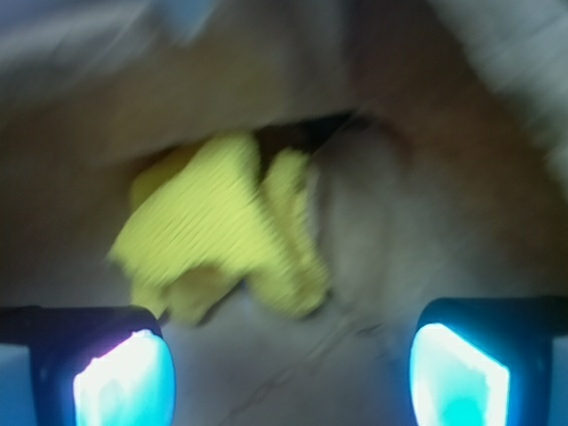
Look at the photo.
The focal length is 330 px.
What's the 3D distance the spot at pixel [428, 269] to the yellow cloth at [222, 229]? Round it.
9 centimeters
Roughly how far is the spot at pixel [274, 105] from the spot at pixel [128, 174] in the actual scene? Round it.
7 centimeters
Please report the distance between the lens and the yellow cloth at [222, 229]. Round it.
9 centimeters
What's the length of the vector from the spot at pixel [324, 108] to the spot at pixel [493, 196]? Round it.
8 centimeters
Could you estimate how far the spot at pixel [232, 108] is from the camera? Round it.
9 centimeters
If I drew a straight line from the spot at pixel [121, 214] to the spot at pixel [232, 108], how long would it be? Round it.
7 centimeters
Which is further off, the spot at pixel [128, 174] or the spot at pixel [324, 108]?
the spot at pixel [128, 174]
